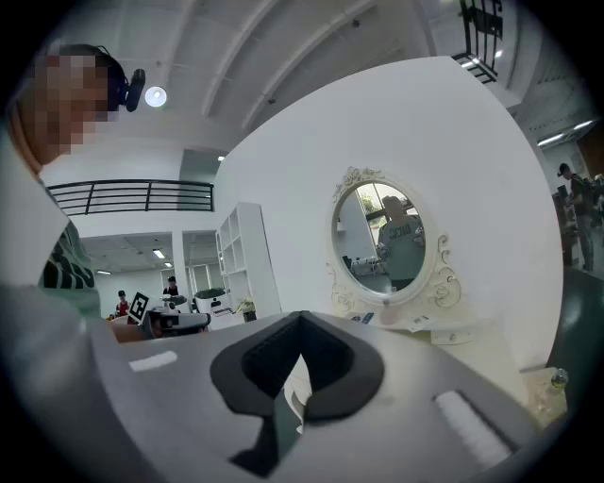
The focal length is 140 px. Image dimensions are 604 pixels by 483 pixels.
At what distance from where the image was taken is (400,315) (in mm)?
517

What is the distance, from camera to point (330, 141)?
0.76 m

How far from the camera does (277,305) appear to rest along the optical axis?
124.6 centimetres

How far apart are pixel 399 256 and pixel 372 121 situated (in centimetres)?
70.2

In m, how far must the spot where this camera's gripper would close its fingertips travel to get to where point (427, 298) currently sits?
0.67

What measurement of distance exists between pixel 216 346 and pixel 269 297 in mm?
1266

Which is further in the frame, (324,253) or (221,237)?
(221,237)

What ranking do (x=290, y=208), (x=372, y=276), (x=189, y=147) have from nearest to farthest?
(x=372, y=276)
(x=290, y=208)
(x=189, y=147)

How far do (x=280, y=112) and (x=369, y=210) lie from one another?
133.7 cm

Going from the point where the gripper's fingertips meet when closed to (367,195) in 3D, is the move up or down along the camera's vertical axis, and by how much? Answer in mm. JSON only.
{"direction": "up", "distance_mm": 284}

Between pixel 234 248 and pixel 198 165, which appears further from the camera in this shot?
pixel 198 165

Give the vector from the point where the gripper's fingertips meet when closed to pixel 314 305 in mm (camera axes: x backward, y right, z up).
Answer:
(-826, 92, -389)

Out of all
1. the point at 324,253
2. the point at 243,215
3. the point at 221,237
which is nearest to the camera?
the point at 324,253

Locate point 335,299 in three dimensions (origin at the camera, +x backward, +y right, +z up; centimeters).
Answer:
(-78.2, 19.2, -33.9)

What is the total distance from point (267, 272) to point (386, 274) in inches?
38.44

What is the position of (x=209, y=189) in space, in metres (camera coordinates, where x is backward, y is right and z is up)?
(-3.108, -2.318, 1.307)

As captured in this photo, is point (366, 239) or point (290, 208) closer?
point (366, 239)

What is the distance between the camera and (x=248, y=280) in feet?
3.68

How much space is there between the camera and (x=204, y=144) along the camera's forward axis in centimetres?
317.3

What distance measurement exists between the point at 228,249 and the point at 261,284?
2.121ft

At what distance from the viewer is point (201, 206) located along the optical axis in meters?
2.92

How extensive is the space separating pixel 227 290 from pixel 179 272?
139.9cm

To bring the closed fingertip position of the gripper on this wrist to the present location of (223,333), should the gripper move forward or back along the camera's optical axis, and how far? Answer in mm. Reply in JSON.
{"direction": "back", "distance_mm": 40}

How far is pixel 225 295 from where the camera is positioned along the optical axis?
6.413ft

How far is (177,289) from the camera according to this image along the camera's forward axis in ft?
6.58

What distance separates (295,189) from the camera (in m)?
1.01

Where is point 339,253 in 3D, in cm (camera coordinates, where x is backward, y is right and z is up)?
(-80.9, 21.4, -7.1)
